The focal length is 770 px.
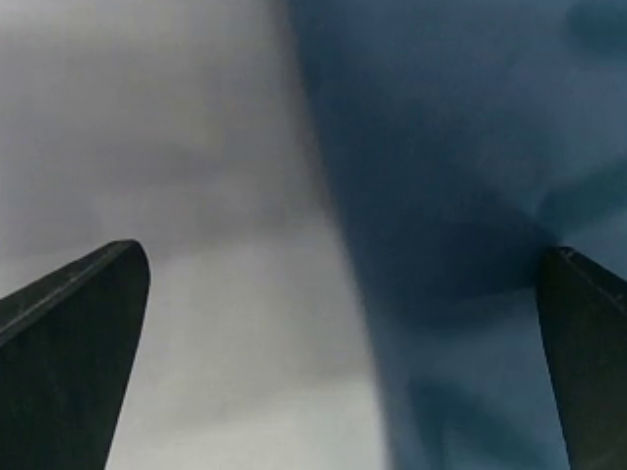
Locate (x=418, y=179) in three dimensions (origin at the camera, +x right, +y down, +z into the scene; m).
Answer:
(0.022, -0.012, 0.158)

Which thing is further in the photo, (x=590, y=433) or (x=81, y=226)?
(x=81, y=226)

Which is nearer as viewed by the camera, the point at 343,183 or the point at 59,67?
the point at 59,67

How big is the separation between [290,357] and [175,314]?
0.099 feet

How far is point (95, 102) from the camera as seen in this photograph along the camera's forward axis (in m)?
0.14

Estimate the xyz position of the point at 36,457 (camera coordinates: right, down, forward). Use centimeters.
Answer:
(-3.7, 2.9, 10.7)

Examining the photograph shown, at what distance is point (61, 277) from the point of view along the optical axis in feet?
0.41

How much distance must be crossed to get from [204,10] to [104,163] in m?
0.03

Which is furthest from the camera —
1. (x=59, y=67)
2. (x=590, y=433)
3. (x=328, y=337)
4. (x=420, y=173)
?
(x=328, y=337)

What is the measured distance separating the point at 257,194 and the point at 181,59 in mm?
32

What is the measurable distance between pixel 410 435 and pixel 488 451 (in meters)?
0.02

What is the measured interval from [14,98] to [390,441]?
0.409 feet

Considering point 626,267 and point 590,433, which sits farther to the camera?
point 626,267

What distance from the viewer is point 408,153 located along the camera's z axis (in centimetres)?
15.5

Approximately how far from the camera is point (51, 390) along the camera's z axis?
0.11 m

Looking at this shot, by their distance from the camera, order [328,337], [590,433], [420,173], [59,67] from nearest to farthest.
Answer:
[590,433] < [59,67] < [420,173] < [328,337]

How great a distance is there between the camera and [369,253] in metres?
0.17

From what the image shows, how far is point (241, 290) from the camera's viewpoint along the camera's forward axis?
6.63 inches

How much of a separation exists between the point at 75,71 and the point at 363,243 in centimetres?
6.9

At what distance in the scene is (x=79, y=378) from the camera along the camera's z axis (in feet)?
0.40

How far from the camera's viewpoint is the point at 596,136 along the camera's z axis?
15.4cm

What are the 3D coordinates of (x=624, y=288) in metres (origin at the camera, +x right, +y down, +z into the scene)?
(0.047, 0.008, 0.114)

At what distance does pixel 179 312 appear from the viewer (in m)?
0.17
